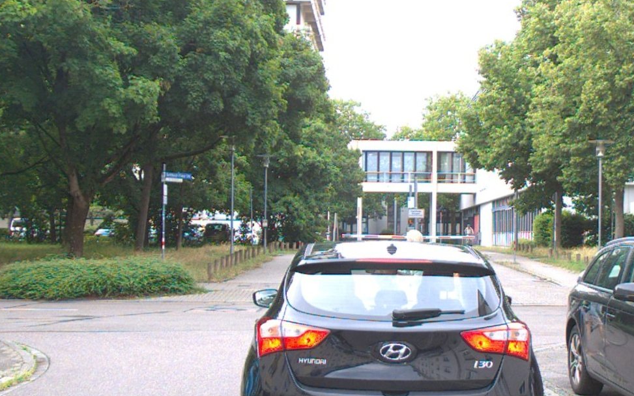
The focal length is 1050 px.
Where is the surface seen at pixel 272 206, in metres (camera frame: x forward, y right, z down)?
(57.62, -2.41, 0.48)

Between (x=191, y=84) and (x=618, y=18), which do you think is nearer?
(x=191, y=84)

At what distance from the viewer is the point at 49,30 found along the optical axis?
28374mm

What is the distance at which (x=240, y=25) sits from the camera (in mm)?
30456

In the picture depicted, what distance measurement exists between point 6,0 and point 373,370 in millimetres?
22710

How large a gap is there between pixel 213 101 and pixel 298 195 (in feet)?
96.4

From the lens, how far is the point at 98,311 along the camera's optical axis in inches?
831

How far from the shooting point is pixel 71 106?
3062cm

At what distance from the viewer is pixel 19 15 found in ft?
78.6

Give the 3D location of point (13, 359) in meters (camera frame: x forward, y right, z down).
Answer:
(13.58, -3.87, 1.96)

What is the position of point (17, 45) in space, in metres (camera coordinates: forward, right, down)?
(30.11, -8.35, -4.05)

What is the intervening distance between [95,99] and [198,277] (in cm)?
605

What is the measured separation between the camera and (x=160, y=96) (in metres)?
30.8

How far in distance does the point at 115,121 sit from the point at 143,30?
349 cm

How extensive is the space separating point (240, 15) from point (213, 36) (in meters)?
1.04

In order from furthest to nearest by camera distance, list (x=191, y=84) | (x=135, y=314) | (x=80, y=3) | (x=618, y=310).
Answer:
1. (x=191, y=84)
2. (x=80, y=3)
3. (x=135, y=314)
4. (x=618, y=310)

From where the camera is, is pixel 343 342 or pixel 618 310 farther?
pixel 618 310

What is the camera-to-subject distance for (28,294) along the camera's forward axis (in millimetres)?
24865

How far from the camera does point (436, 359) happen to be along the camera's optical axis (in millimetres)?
5678

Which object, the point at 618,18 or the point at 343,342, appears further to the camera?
the point at 618,18

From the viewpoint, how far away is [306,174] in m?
59.4

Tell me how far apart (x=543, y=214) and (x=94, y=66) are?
3791 cm

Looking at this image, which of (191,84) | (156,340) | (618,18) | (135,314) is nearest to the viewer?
(156,340)
